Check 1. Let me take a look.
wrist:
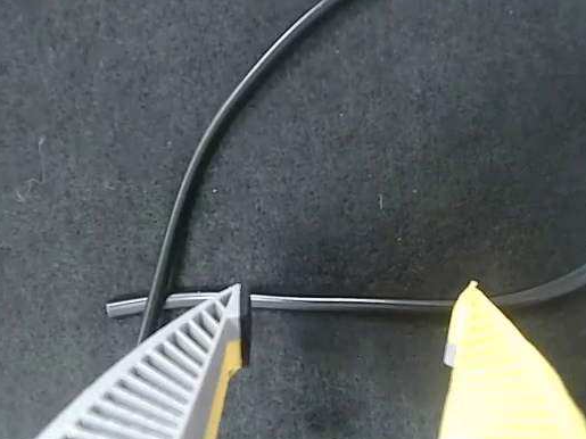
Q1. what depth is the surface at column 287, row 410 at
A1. 14.7cm

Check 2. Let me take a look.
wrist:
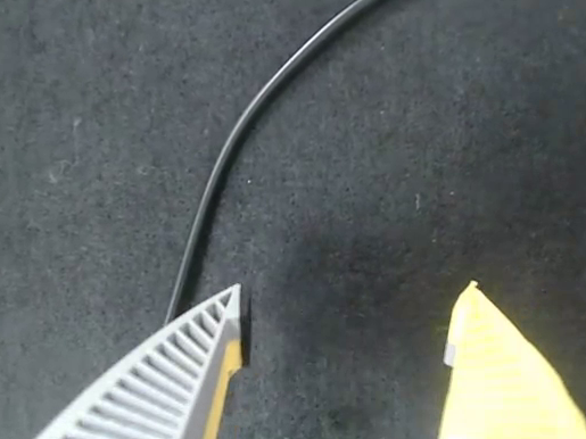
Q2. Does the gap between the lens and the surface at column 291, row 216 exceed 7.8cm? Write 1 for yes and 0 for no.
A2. 1

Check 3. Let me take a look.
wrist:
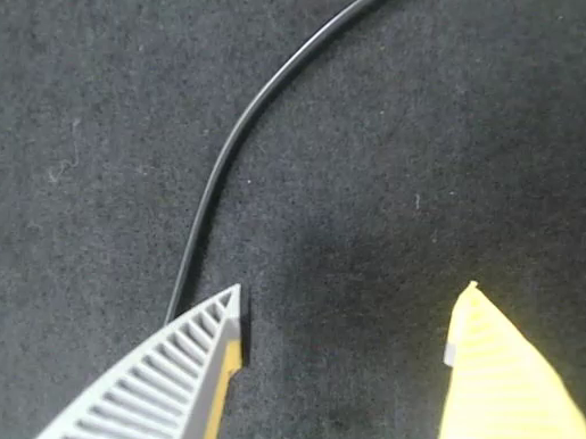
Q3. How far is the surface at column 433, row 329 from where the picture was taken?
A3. 14.3cm

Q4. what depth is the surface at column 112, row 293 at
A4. 15.0cm

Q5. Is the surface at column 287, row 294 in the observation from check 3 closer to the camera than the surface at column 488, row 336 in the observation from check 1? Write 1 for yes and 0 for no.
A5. 0

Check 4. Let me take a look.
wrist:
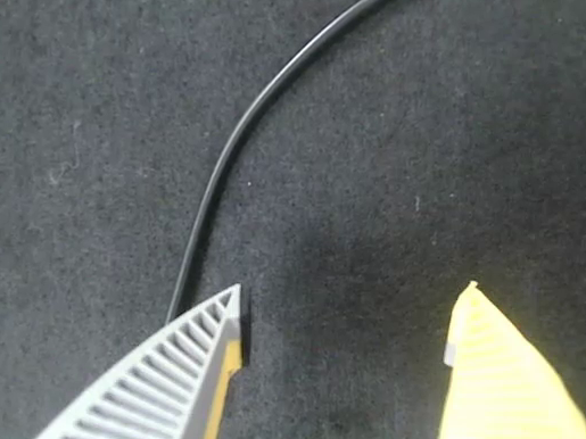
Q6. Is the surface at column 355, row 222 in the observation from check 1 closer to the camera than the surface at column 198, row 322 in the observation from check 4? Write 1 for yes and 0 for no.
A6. 0

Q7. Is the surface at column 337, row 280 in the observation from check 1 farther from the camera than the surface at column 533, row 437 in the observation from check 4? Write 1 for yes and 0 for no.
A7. 1

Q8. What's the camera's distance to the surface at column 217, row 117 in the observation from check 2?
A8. 14.7cm

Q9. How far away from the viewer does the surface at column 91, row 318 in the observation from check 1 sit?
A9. 15.1cm

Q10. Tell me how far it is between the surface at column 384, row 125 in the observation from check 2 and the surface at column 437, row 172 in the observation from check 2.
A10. 1.9cm

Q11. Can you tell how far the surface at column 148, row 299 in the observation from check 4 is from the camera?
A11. 14.9cm

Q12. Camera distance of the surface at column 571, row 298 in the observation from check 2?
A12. 14.0cm

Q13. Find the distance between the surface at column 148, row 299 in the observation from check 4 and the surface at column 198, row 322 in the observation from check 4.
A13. 4.5cm

